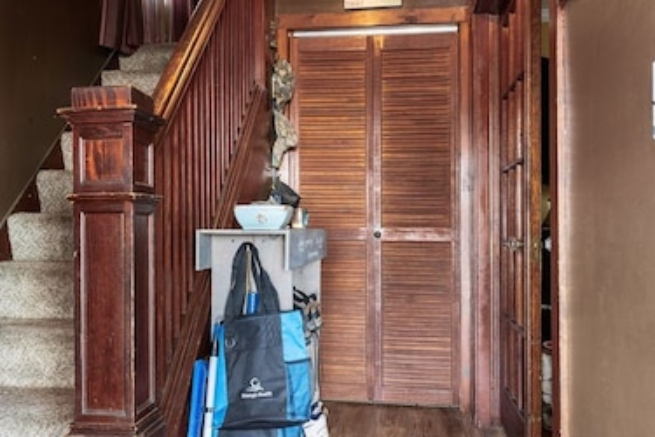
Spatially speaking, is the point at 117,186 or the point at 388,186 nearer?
the point at 117,186

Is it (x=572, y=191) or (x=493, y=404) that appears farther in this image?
(x=493, y=404)

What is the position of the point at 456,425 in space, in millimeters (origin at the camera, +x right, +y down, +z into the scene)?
(647, 1044, 3159)

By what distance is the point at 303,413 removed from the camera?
2.02m

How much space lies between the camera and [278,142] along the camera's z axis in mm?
3280

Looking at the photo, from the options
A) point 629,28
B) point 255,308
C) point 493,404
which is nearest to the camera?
point 629,28

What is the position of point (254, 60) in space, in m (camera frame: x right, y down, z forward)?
(-0.37, -0.79, 3.09)

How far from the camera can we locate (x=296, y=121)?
354 cm

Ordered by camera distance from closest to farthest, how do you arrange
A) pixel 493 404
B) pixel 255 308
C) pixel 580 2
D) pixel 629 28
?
pixel 629 28 → pixel 580 2 → pixel 255 308 → pixel 493 404

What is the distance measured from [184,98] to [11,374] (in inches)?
45.7

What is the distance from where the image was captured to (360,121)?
3519 millimetres

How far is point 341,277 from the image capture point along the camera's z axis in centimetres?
351

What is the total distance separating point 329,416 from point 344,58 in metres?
1.97

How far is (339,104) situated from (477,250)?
1.12 meters

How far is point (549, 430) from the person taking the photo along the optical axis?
2.99 meters

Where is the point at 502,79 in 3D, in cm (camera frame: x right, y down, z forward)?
(87, -70, 316)

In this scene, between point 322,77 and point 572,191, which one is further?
point 322,77

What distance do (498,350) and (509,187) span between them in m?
0.84

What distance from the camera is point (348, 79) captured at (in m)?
3.53

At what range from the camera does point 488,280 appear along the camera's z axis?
3.25m

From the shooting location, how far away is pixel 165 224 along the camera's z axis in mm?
1898

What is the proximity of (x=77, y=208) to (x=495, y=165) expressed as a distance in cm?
224

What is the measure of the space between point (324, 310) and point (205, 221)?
1.37 m
